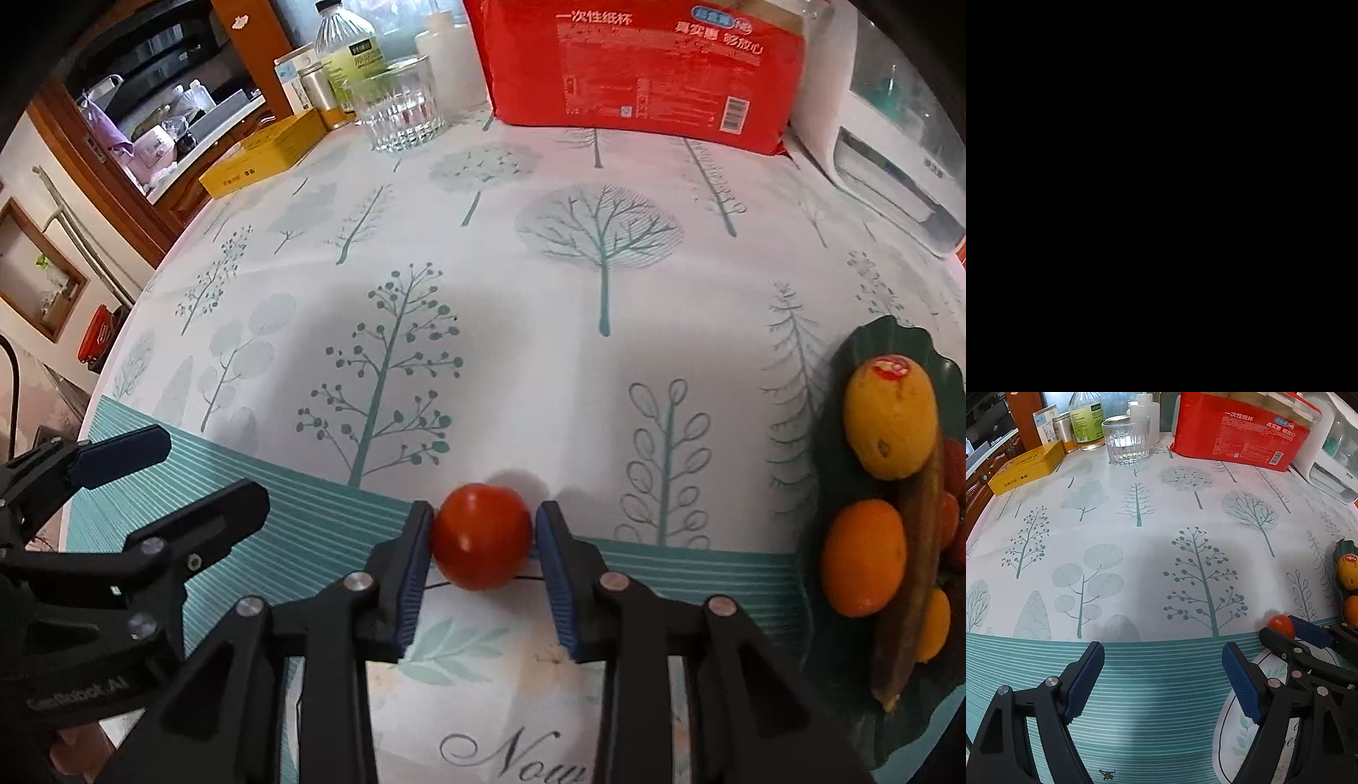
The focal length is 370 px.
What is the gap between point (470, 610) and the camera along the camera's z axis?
0.404 ft

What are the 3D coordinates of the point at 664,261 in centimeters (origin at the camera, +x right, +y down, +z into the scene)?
(9.6, -8.2, 16.8)

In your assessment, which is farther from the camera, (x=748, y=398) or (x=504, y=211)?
(x=504, y=211)

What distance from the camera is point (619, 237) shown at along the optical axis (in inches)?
7.05

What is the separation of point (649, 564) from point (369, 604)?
0.323ft

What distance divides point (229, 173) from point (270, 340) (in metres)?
0.369

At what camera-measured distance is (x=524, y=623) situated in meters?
0.118

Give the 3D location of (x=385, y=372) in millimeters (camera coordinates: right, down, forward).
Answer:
(-47, -20, 170)

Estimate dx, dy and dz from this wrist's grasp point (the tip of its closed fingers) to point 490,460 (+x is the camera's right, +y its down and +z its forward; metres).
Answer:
(0.001, -0.019, 0.016)

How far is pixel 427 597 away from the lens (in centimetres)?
12.8

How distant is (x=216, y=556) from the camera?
0.077 metres

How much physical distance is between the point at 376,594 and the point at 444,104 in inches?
18.22

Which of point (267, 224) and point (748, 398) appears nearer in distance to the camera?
point (748, 398)

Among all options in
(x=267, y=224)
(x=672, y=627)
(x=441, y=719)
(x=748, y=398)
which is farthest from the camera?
(x=267, y=224)

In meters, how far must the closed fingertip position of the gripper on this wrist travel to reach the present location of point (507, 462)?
0.024

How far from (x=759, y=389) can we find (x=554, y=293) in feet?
0.360

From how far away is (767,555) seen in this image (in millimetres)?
107

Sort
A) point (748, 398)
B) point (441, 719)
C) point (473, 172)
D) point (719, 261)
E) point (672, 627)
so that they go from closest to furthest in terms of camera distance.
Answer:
1. point (672, 627)
2. point (441, 719)
3. point (748, 398)
4. point (719, 261)
5. point (473, 172)

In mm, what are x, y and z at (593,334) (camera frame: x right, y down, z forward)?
(49, -36, 158)

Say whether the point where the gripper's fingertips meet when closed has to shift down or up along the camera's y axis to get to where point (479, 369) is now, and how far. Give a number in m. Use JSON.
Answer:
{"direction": "up", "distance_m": 0.056}

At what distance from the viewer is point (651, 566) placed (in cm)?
11.7

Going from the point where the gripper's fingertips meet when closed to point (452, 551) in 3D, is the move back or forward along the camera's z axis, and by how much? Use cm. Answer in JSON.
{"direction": "back", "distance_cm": 2.2}

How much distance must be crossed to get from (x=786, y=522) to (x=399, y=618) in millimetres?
148

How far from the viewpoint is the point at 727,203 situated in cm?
18.1

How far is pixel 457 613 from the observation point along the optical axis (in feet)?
0.404

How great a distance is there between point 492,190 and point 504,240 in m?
0.058

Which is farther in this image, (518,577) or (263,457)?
(263,457)
